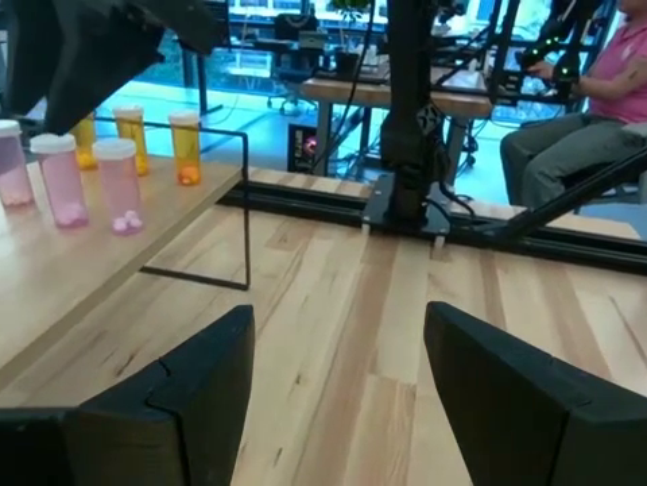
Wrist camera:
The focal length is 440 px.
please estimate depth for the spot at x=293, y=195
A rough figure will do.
Roughly 72cm from the viewpoint.
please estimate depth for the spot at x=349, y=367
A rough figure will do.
Roughly 41cm from the viewpoint.
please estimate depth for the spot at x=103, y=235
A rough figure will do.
Roughly 29cm from the viewpoint.
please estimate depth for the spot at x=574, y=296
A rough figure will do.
Roughly 54cm from the viewpoint.
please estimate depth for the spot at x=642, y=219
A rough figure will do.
Roughly 244cm from the viewpoint.
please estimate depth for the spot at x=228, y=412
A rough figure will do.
Roughly 8cm from the viewpoint.
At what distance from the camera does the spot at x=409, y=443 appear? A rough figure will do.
It's 34cm away.
